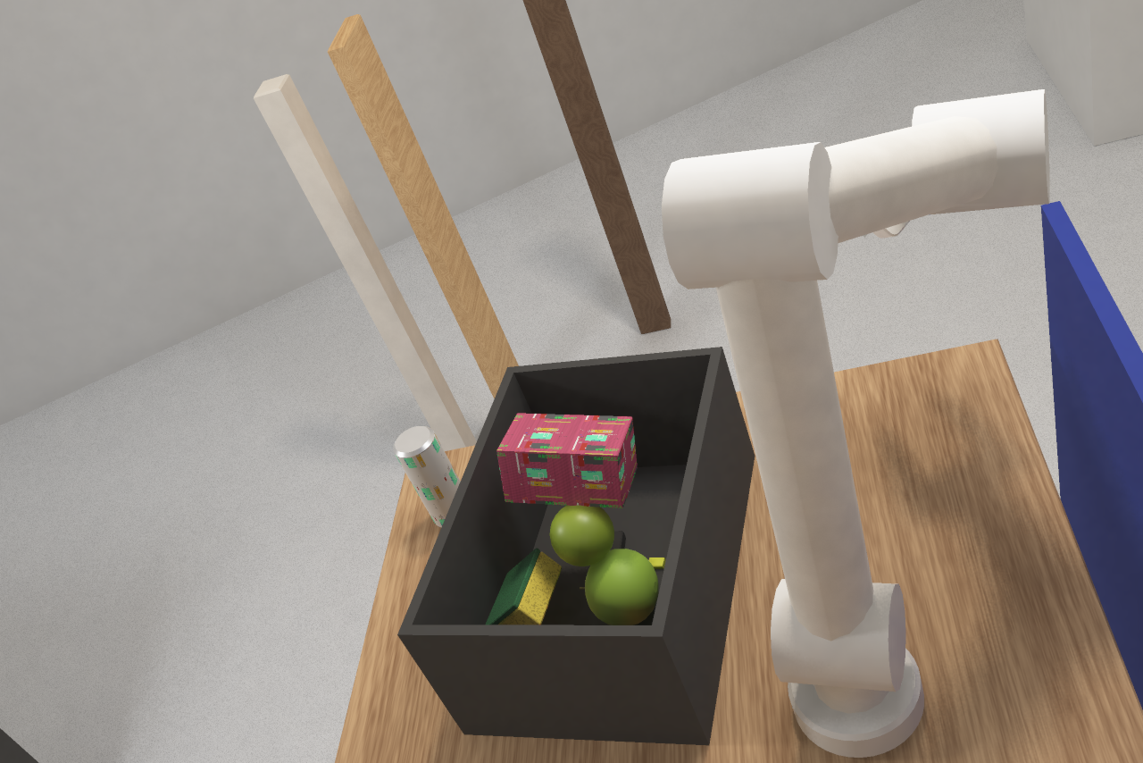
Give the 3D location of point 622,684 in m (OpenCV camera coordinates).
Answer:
(0.047, 0.275, 1.002)

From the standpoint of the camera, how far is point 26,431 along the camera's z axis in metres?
3.73

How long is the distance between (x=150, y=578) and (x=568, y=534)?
2148 millimetres

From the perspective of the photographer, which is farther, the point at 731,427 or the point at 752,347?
the point at 731,427

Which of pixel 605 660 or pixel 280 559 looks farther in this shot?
pixel 280 559

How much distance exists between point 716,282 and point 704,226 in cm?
4.8

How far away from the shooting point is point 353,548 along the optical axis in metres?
2.75

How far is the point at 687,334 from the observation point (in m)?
2.98

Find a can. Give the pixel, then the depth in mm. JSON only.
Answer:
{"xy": [428, 470], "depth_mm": 1315}

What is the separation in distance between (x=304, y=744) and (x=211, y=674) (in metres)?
0.38

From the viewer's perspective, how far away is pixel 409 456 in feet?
4.26

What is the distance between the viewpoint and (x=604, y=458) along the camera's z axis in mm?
1096

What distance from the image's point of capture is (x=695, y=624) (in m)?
1.03

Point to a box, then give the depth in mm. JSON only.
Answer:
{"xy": [568, 460], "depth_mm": 1108}

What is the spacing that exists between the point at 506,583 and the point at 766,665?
0.951 ft

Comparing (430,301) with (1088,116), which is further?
(430,301)

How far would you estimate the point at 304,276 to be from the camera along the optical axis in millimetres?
3876

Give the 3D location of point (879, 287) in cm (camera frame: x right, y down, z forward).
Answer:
(80.0, -24.5, 287.6)

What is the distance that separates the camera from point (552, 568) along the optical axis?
1.19m
